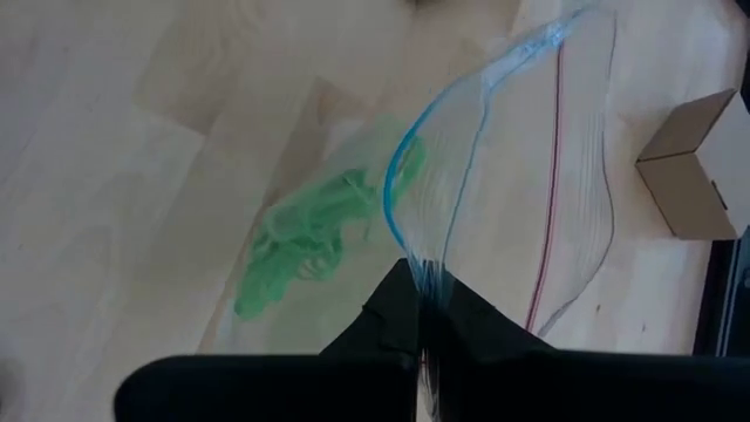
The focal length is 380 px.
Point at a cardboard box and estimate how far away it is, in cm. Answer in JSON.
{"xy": [694, 160], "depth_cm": 33.4}
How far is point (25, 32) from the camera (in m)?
0.186
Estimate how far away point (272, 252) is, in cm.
22.9
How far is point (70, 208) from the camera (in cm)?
19.0
